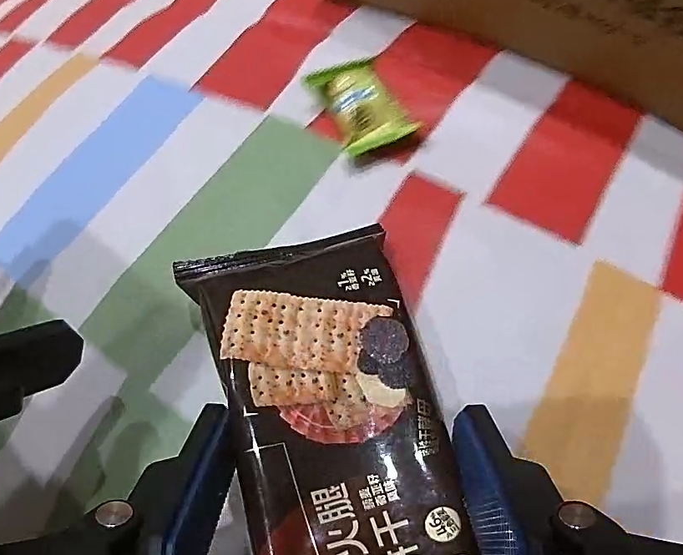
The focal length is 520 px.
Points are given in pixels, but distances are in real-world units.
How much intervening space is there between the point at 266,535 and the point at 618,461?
0.331 feet

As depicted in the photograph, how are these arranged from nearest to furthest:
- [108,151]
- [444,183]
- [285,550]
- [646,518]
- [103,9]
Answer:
1. [285,550]
2. [646,518]
3. [444,183]
4. [108,151]
5. [103,9]

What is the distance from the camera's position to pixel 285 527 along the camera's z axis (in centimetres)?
9.9

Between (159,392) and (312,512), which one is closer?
(312,512)

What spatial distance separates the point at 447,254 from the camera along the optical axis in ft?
0.537

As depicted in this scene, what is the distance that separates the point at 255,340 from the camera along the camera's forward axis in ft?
0.402

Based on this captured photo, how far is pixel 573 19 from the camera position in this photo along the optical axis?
17.3cm

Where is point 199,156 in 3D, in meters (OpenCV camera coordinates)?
(-0.055, -0.047, 0.191)

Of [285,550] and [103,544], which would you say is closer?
[103,544]

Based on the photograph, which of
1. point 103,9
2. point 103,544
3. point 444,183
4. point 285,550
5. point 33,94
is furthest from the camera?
point 103,9

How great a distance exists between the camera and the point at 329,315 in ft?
0.420

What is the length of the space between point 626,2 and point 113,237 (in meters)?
0.211

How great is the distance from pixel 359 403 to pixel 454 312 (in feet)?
0.173

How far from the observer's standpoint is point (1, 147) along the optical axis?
20.8 cm

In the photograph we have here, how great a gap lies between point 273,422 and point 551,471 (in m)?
0.079

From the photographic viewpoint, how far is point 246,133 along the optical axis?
195 mm

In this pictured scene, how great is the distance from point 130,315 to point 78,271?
0.031 m

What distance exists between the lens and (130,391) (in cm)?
14.9

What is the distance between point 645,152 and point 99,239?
0.217 meters

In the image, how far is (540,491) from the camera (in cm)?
8.4

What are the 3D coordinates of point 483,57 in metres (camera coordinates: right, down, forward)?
(0.063, -0.098, 0.208)

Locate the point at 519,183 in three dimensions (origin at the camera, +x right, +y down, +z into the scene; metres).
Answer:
(0.064, -0.034, 0.175)

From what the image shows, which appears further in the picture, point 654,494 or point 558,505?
point 654,494
